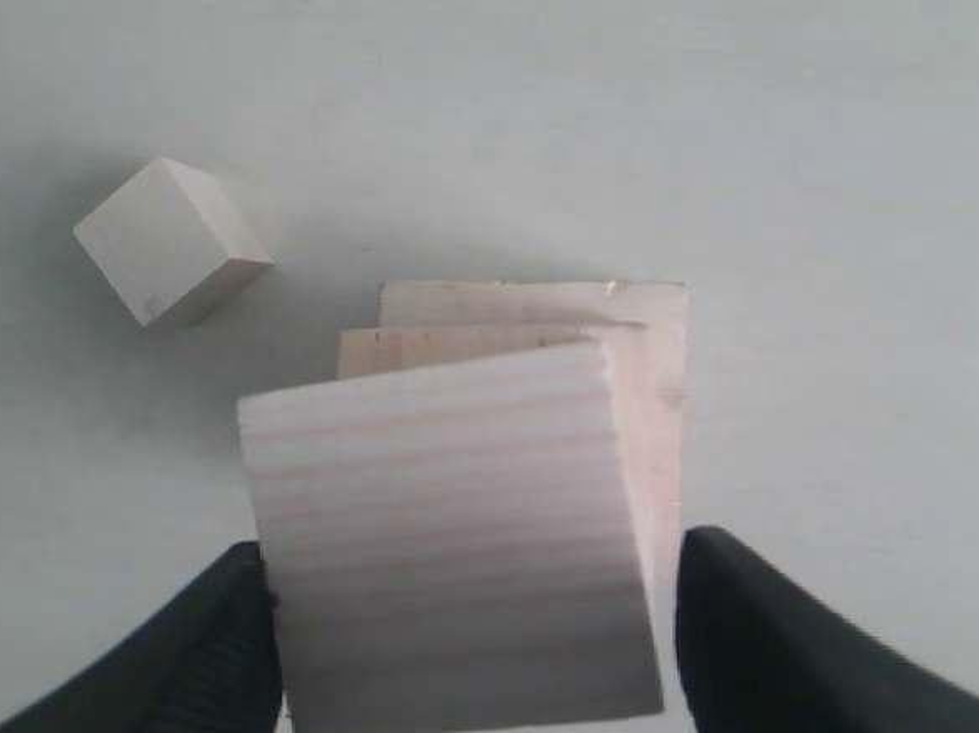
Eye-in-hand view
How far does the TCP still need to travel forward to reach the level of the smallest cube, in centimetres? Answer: 17 centimetres
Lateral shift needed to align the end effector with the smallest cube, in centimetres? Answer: 10 centimetres to the left
